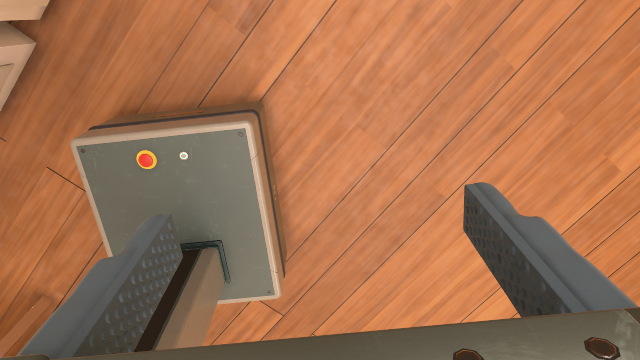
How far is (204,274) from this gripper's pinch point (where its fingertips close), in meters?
0.874

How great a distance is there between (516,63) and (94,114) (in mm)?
1223

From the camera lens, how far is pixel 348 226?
137.5 centimetres

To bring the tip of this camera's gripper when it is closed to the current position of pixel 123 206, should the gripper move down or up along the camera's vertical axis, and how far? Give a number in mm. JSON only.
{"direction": "down", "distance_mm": 50}

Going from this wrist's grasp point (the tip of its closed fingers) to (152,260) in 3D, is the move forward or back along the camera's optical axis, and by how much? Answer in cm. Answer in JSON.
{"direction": "back", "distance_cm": 2.4}

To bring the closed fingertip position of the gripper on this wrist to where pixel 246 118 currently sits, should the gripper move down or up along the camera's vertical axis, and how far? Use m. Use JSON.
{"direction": "up", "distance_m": 0.162}

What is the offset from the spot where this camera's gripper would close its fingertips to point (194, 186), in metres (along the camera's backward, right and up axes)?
(-0.873, -0.309, 0.000)

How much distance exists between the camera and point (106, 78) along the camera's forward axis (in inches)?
46.88

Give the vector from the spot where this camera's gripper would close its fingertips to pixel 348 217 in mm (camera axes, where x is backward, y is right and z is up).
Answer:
(-1199, 93, -105)

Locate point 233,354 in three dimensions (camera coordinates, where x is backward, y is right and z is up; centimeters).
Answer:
(-7.3, -1.5, -3.0)

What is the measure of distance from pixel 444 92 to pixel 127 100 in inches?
36.09

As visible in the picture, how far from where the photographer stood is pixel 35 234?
1.375m

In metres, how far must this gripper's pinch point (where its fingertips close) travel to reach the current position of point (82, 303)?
0.083

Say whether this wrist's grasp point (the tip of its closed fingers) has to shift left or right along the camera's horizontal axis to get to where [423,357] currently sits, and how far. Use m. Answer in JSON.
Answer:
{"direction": "right", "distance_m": 0.017}

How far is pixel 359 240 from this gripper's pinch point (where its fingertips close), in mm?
1252

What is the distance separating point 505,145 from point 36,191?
1.460m

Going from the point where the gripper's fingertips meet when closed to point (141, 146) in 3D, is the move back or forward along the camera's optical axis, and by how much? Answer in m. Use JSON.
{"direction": "forward", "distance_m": 0.833}

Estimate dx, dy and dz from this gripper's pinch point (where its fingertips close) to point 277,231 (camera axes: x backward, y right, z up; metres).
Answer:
(-1.026, -0.120, -0.130)

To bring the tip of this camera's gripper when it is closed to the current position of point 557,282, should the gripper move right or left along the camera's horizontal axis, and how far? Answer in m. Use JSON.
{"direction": "right", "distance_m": 0.057}

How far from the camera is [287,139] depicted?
1.263 metres
